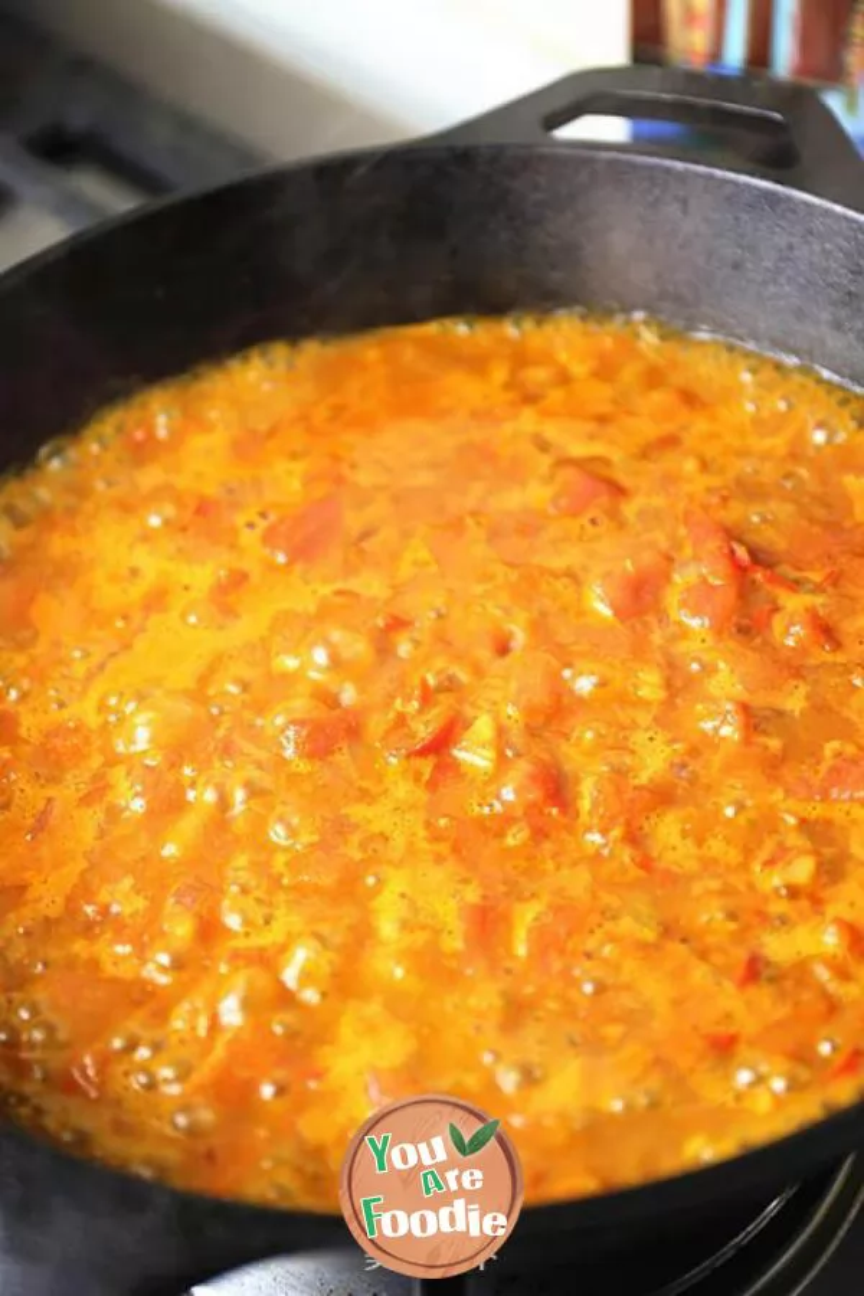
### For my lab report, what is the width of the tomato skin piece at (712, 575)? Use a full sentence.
Width-wise, the tomato skin piece at (712, 575) comes in at 0.6 inches.

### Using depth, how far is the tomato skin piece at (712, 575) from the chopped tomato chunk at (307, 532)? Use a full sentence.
The real-world distance between the tomato skin piece at (712, 575) and the chopped tomato chunk at (307, 532) is approximately 4.7 inches.

